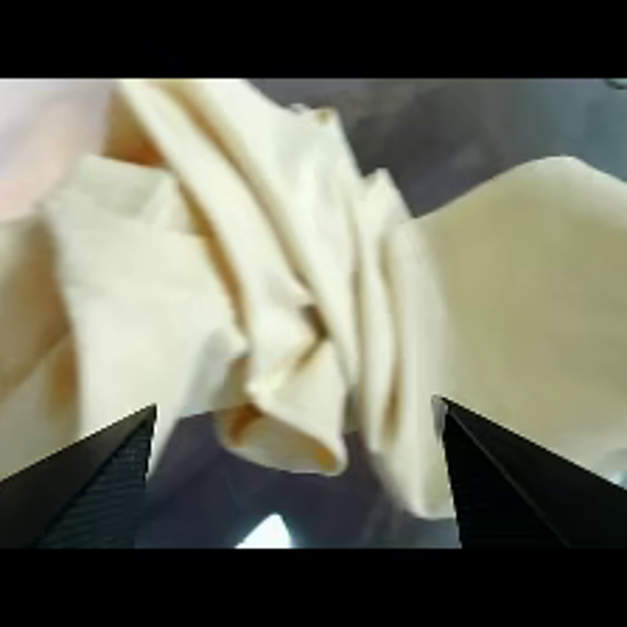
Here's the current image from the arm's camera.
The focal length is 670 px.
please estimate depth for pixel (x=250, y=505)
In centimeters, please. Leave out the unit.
35.8

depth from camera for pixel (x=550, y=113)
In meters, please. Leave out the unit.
0.583

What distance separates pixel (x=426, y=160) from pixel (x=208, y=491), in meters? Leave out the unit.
0.267

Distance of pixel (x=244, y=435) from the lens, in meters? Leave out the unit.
0.326

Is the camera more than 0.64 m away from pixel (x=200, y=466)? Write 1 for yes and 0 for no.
0

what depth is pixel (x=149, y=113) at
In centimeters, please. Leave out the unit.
29.2

